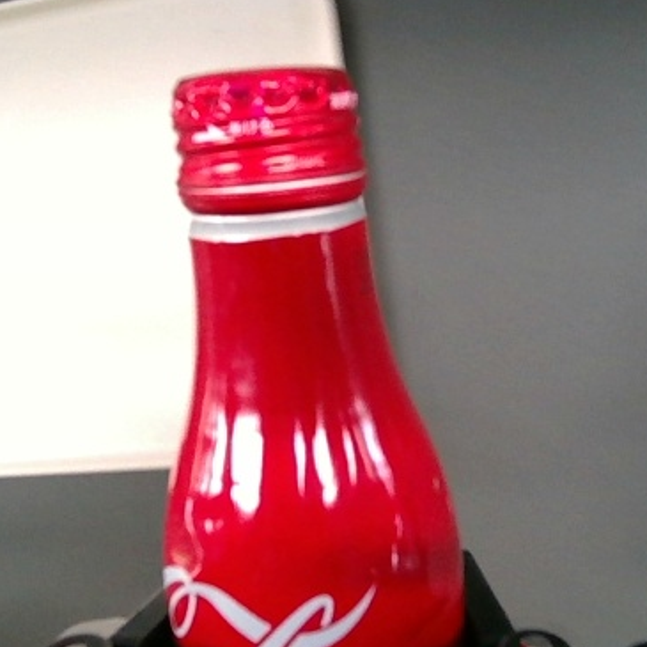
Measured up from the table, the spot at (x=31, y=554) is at 0 millimetres.
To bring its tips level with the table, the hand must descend 232 millimetres.
